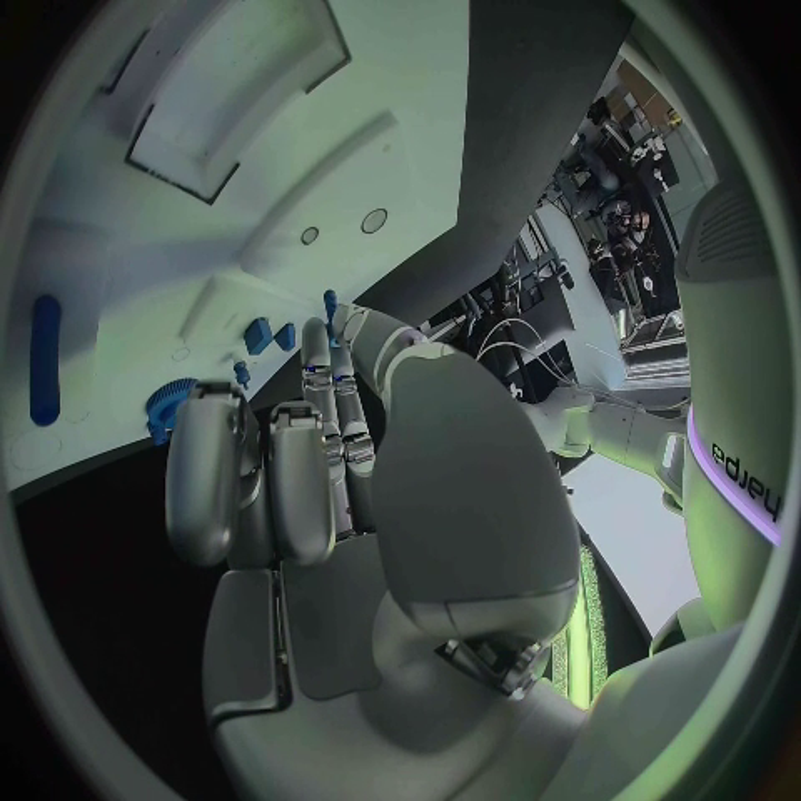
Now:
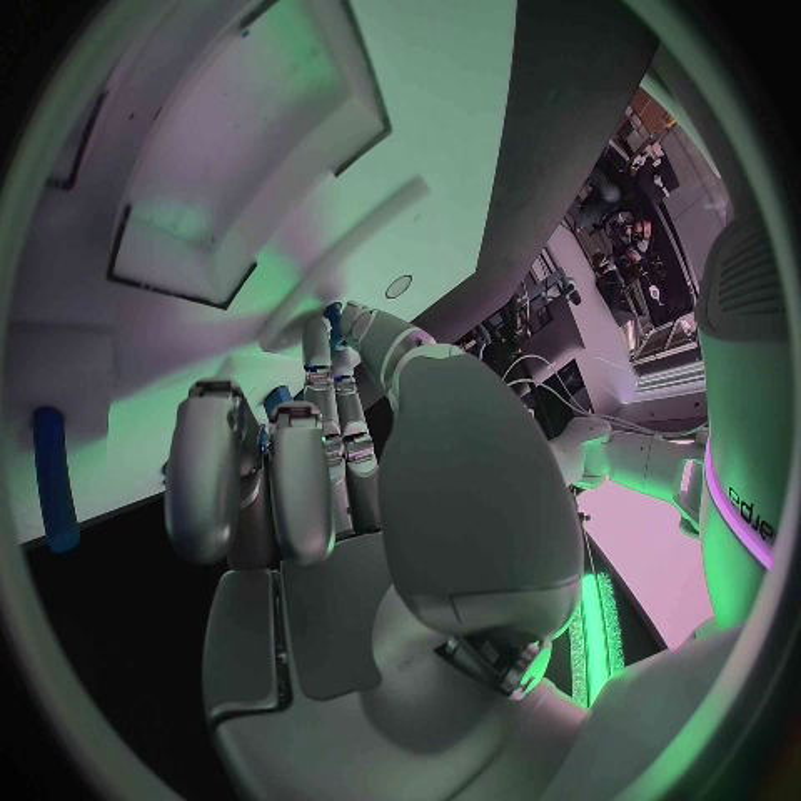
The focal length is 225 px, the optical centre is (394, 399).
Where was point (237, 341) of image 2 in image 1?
[220, 258]
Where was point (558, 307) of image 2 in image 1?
[549, 288]
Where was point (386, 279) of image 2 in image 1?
[361, 211]
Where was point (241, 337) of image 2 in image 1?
[224, 255]
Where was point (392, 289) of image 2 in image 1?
[368, 223]
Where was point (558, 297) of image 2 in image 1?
[550, 278]
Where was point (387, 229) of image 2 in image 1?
[359, 158]
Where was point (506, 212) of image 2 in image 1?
[483, 163]
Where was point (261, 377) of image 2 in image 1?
[242, 305]
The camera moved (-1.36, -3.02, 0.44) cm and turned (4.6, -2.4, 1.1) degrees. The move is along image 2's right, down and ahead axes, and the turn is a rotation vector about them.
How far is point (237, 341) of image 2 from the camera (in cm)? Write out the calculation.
Match in image 1: (220, 258)
Lens distortion: too large to triangulate
Estimated depth ≈ 10.2 cm
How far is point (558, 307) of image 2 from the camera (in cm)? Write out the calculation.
Match in image 1: (549, 288)
Lens distortion: too large to triangulate
Estimated depth ≈ 123.5 cm
